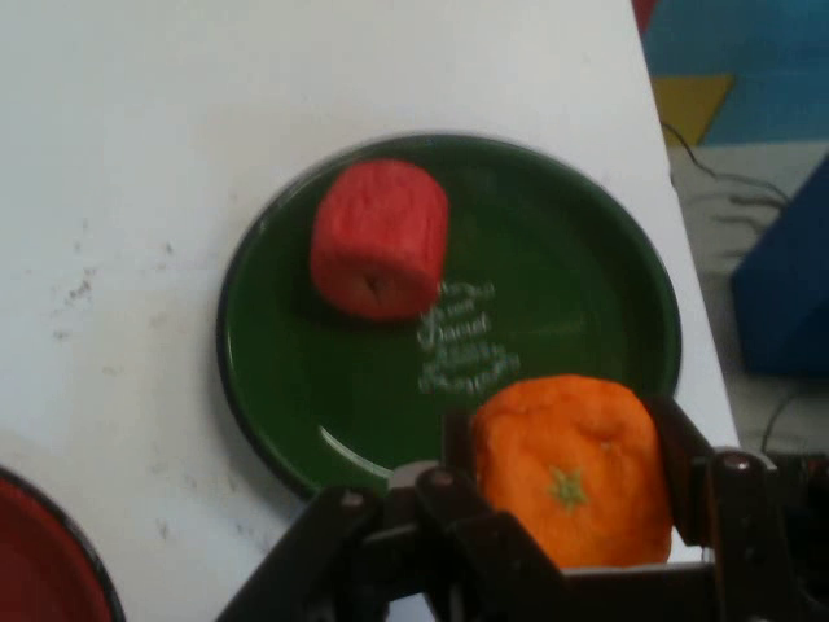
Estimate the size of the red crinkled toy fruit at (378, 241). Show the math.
Actual span ≈ 7.9 cm
Opposite edges: (368, 317), (391, 159)
Span in pixels = √((391 - 368)² + (317 - 159)²) = 160 px
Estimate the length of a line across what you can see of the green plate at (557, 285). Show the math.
Actual span ≈ 22.2 cm
Opposite edges: (220, 368), (639, 229)
Span in pixels = √((639 - 220)² + (368 - 229)²) = 441 px
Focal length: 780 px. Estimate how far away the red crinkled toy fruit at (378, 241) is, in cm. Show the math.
Depth = focal length · actual span / span in pixels = 780 · 7.9 / 160 = 38.5 cm
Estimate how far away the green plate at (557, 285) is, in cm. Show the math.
Depth = focal length · actual span / span in pixels = 780 · 22.2 / 441 = 39.3 cm
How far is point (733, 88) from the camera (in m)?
1.07
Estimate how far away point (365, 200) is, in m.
0.37
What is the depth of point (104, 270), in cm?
41.5
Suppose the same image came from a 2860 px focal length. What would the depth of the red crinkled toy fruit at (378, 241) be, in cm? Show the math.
Depth = focal length · actual span / span in pixels = 2860 · 7.9 / 160 = 141.2 cm
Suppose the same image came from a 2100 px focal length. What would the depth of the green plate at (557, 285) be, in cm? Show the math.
Depth = focal length · actual span / span in pixels = 2100 · 22.2 / 441 = 105.7 cm
